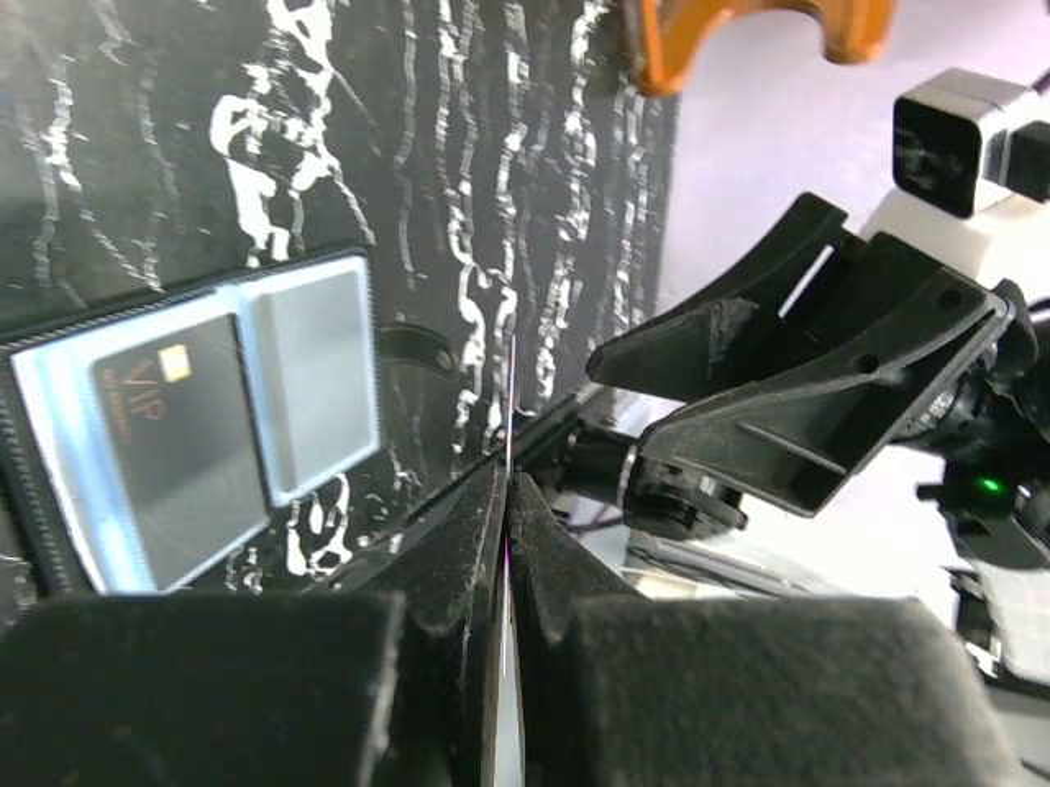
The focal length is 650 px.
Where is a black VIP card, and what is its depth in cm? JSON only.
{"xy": [173, 394], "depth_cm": 20.7}
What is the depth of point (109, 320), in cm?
18.9
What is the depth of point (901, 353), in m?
0.214
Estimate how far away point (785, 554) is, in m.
0.477
